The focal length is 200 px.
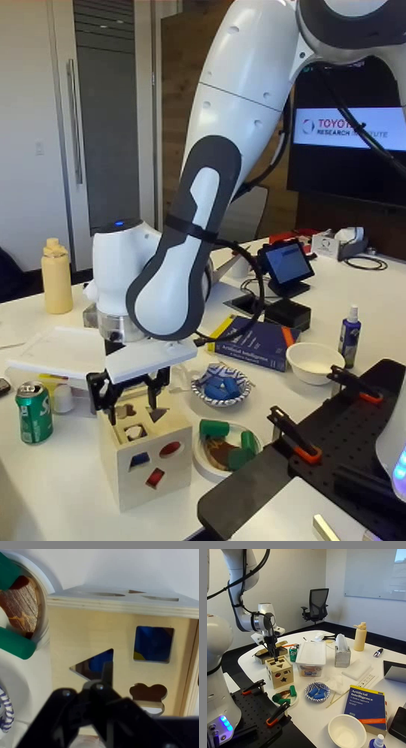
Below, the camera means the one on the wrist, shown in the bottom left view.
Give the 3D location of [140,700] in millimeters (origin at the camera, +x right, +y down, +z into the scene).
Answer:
(41, 52, 198)

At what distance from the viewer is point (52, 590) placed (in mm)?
290

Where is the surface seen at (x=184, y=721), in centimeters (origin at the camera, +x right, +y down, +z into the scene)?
(3.9, 3.4, 9.1)

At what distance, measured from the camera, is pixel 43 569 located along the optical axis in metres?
0.295

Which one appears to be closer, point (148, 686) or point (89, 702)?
point (89, 702)

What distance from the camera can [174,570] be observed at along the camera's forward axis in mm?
274

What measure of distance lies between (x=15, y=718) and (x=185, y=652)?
0.348 m

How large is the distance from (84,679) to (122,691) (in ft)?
0.123

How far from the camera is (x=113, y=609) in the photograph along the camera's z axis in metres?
0.162

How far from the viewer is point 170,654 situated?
0.168 m

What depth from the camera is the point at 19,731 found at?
15.81 inches

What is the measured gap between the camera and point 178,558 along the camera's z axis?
26.8 cm

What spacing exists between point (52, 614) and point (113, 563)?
0.497 feet

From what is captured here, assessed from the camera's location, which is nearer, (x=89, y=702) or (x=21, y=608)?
(x=89, y=702)

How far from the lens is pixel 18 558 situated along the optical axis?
27.9 centimetres

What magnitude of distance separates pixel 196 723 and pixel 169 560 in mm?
244

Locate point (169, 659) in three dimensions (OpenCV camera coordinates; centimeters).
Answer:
(6.2, 1.0, 17.5)

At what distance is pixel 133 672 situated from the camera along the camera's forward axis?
18.5 cm

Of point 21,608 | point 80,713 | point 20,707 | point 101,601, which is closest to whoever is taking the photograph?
point 80,713

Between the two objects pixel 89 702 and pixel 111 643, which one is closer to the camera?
pixel 89 702

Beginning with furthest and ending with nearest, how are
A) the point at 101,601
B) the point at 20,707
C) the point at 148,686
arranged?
the point at 20,707, the point at 148,686, the point at 101,601

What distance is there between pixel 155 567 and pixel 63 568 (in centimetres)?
12.9

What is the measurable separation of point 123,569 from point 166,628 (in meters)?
0.146
